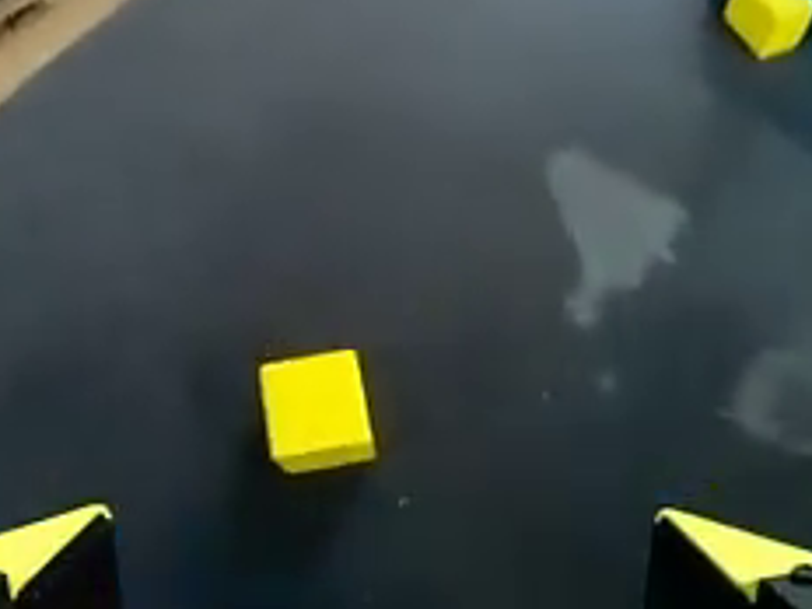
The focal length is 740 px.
Q: Tell me the width of the yellow cube at column 313, row 397 in the real world.
A: Somewhere near 3.0 cm.
